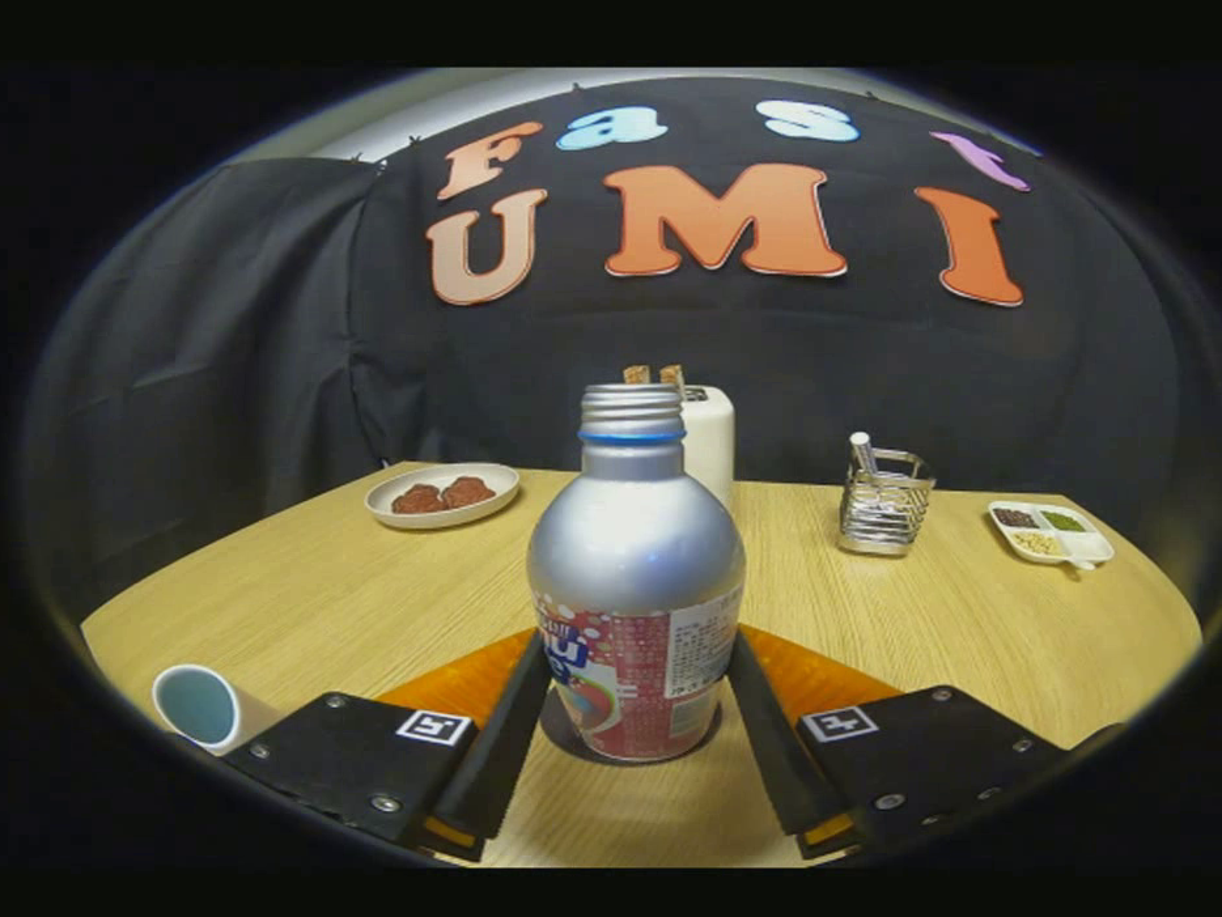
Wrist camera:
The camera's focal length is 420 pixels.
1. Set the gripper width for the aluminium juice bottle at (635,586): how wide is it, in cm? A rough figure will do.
Around 6 cm across.
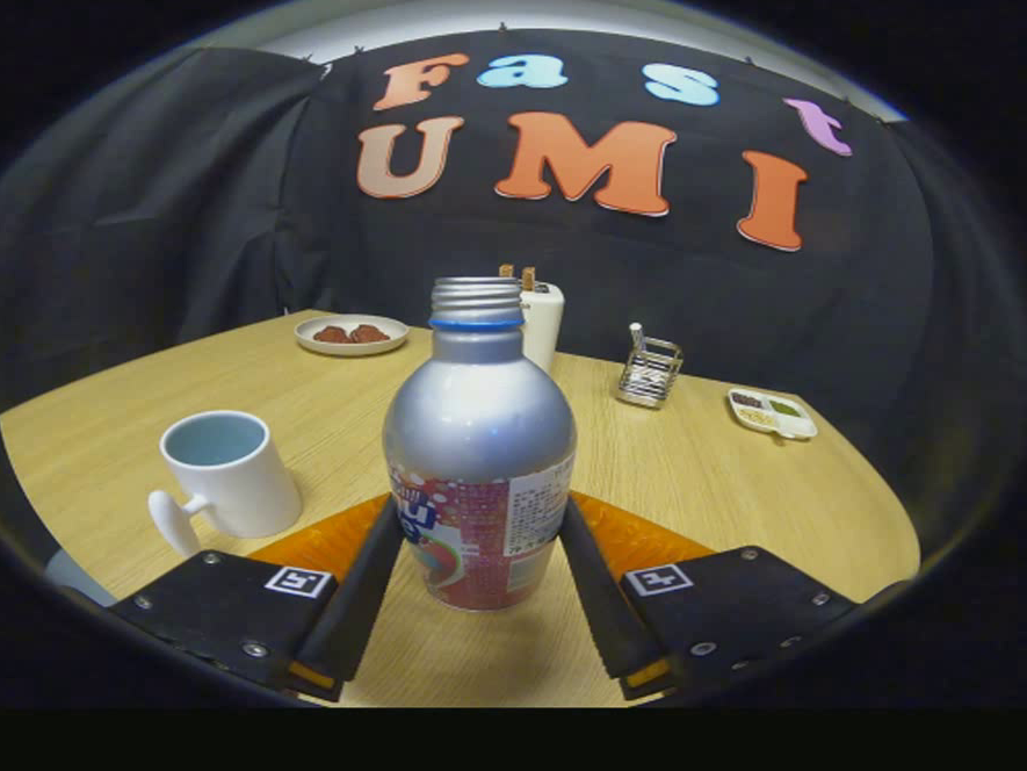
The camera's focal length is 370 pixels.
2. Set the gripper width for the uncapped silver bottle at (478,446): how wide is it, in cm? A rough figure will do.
Around 6 cm across.
